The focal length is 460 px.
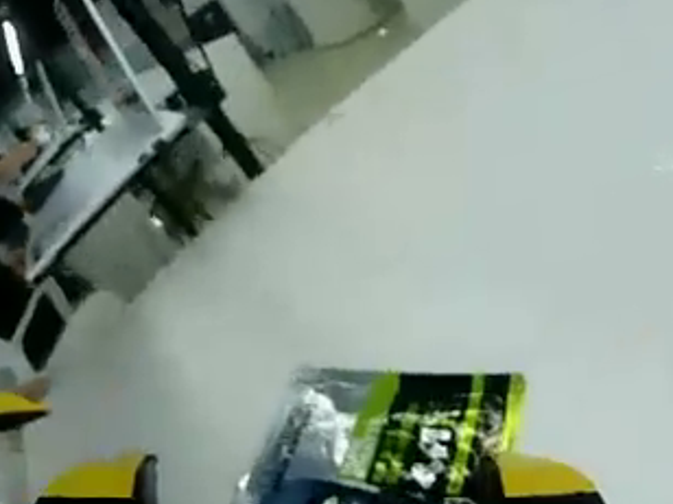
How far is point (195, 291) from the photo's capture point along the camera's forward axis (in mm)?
474

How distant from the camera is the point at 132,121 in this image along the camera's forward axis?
622 mm

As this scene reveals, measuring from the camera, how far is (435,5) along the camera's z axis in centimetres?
245.4

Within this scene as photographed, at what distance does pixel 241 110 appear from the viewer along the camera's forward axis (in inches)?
72.87

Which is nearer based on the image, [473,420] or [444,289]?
[473,420]

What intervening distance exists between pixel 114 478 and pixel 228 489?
0.719 feet

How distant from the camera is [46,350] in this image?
1.267 metres

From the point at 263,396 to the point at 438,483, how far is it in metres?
0.153

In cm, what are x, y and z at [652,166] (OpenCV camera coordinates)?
(23.7, -6.4, 28.4)

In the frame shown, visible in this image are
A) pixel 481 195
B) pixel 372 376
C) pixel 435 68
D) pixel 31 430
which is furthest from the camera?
pixel 435 68

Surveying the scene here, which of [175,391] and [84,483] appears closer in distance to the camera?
[84,483]

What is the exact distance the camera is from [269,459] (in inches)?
10.85

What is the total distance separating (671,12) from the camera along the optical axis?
0.410 meters

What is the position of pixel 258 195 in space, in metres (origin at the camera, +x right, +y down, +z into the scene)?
(-0.094, -0.070, 0.558)

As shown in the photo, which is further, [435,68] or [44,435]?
[435,68]

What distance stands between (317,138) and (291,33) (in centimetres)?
394.7

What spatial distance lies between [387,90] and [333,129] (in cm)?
9.6

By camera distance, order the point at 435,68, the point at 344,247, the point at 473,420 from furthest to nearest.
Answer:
the point at 435,68, the point at 344,247, the point at 473,420

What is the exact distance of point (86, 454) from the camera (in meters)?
0.367

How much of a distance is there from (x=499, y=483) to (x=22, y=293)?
1.667 metres

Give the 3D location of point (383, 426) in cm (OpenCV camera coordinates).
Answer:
(2.8, 10.2, 25.7)

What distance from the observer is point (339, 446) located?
0.261m

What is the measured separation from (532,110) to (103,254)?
1.658 meters
